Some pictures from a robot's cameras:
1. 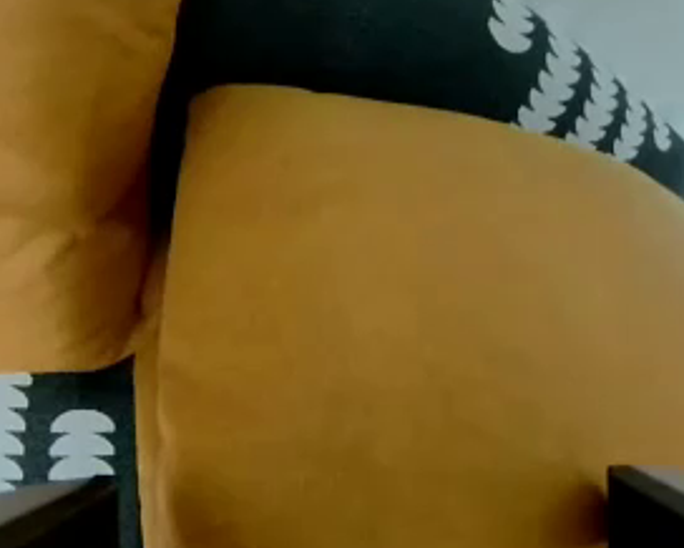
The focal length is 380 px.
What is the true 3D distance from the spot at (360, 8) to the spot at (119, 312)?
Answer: around 263 millimetres
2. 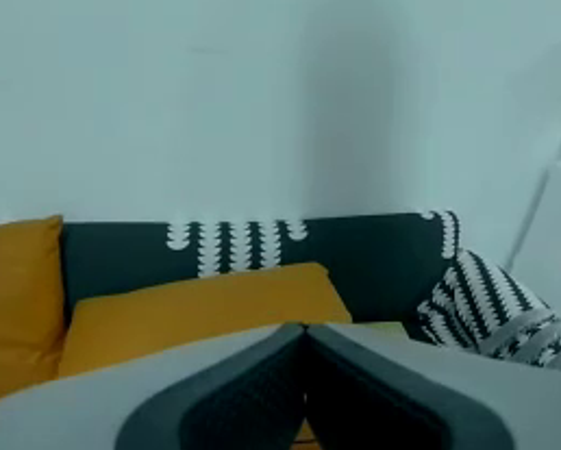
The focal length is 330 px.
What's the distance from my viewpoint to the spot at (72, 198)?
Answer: around 629 millimetres
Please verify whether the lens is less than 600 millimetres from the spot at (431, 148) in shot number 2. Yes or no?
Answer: no
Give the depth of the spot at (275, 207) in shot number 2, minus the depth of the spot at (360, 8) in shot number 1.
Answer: 530 millimetres
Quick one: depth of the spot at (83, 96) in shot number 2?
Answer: around 539 millimetres
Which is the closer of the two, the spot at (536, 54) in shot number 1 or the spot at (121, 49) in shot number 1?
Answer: the spot at (121, 49) in shot number 1
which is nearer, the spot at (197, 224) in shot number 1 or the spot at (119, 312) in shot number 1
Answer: the spot at (197, 224) in shot number 1
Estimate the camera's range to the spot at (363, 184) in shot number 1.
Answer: around 152 millimetres
